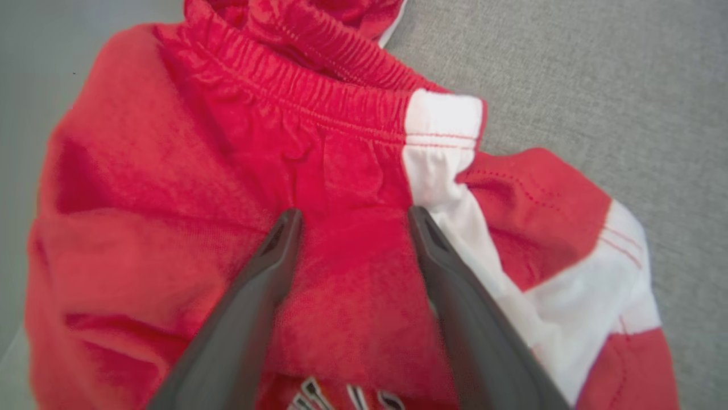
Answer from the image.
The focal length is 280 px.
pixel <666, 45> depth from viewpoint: 92 millimeters.
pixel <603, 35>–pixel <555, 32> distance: 16 millimeters.
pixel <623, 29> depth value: 96 millimeters.
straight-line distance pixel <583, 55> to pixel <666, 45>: 28 millimeters.
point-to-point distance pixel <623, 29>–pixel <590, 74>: 22 millimeters.
